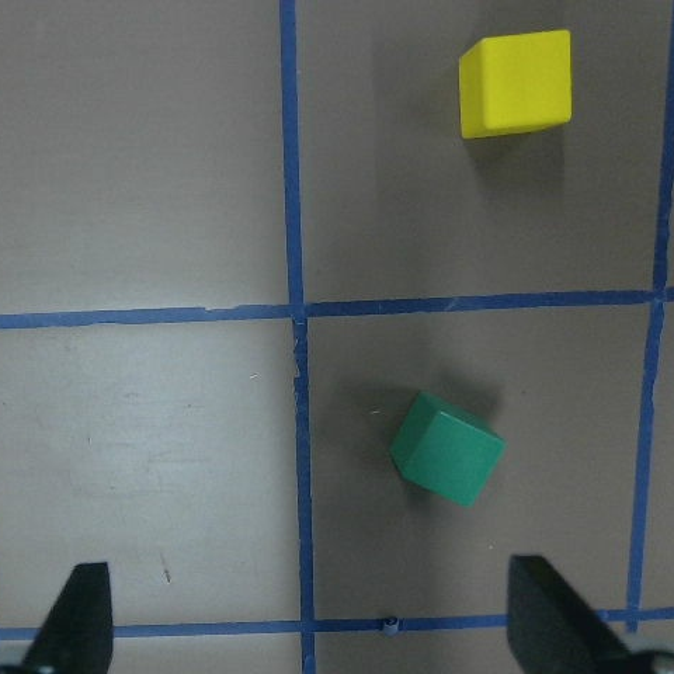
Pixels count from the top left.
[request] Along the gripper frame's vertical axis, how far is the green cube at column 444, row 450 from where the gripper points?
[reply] 4.0 cm down.
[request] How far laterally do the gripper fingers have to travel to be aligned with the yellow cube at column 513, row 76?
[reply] 13.2 cm to the right.
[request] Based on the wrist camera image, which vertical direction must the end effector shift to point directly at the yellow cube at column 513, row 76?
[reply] Up.
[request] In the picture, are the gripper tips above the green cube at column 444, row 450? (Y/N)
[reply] N.
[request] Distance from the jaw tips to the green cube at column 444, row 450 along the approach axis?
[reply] ~24.5 cm.
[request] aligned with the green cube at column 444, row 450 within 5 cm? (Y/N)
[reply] N.
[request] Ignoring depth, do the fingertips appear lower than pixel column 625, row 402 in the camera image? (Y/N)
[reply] Y.
